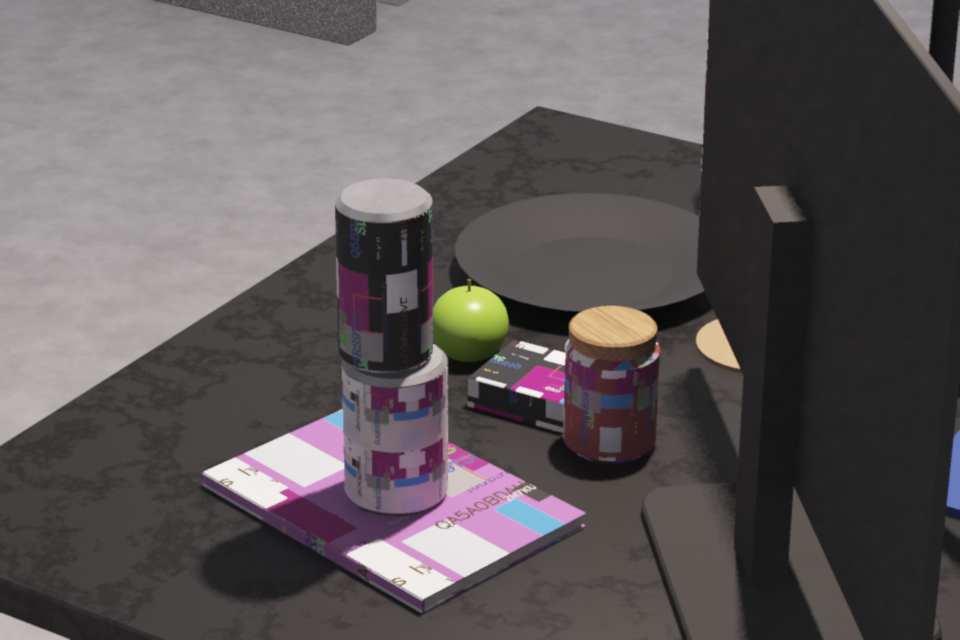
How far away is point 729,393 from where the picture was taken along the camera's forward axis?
1.983 meters

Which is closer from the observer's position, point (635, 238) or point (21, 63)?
point (635, 238)

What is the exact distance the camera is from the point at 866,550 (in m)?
1.518

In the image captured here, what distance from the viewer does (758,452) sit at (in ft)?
5.499

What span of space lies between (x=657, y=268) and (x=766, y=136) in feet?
1.506

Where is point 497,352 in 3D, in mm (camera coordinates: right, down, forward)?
(14, 26, 2043)

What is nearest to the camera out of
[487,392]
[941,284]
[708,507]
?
[941,284]

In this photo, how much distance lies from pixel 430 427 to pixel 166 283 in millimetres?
2005

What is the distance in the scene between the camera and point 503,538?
1.770 metres

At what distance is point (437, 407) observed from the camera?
1.769 m

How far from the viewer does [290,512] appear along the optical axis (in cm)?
180.0

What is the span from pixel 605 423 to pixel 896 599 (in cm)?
44.0

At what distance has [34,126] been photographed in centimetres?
425.2

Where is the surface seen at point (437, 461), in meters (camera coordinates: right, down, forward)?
(-0.030, 0.099, 1.789)

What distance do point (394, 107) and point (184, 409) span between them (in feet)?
7.931

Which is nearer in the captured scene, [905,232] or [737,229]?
[905,232]

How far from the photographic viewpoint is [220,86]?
441.6cm

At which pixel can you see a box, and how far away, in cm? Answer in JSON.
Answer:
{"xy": [521, 385], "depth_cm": 193.8}
